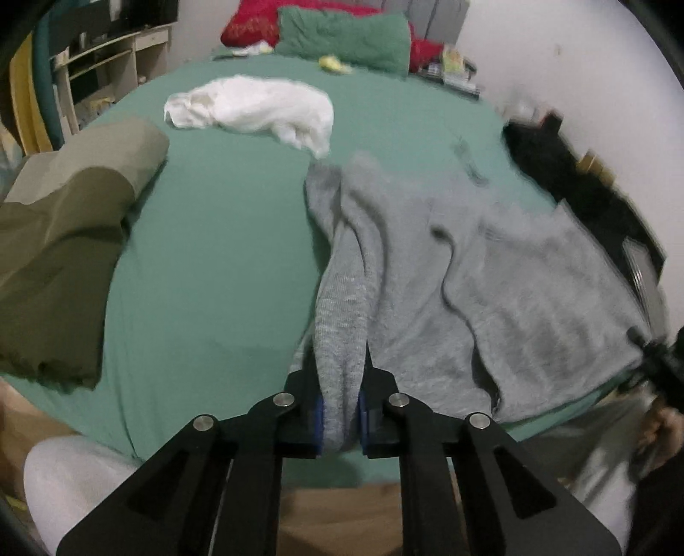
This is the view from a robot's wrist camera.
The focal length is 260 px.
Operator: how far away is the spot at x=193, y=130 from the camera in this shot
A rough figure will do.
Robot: 34 cm.
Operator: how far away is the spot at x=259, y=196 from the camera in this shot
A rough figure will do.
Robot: 27 cm.
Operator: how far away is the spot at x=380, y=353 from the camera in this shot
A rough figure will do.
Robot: 18 cm.
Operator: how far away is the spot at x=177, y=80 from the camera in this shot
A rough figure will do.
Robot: 52 cm.
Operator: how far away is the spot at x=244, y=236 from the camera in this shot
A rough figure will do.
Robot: 23 cm.
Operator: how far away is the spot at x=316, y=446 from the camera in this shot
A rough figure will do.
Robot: 6 cm.
